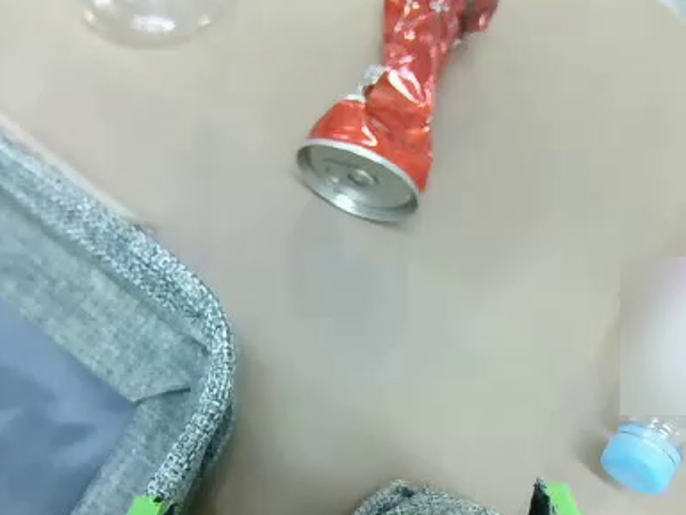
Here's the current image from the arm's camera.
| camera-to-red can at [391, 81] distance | 0.248m |
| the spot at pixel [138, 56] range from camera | 0.284m |
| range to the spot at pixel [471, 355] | 0.273m |
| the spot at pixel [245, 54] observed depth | 0.292m |
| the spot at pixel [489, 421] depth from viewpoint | 0.267m |
